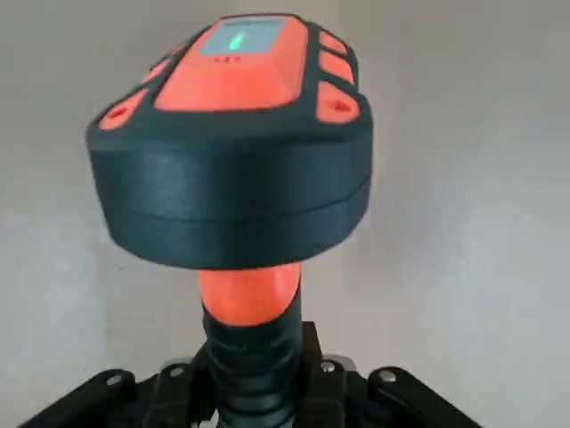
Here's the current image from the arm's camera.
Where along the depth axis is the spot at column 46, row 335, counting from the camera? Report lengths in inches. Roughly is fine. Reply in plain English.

The spot at column 46, row 335 lies at roughly 11 in from the camera.

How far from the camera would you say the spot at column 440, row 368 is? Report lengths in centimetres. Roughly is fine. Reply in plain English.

The spot at column 440, row 368 is at a depth of 26 cm.

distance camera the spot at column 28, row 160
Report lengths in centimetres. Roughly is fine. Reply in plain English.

Along the camera's viewing axis, the spot at column 28, row 160 is 24 cm out.

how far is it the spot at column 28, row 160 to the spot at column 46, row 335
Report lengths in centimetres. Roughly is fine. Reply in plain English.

The distance separating the spot at column 28, row 160 and the spot at column 46, row 335 is roughly 14 cm.

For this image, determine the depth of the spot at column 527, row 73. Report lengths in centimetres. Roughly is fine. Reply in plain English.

The camera sees the spot at column 527, row 73 at a depth of 21 cm.

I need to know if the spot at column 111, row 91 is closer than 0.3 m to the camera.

Yes

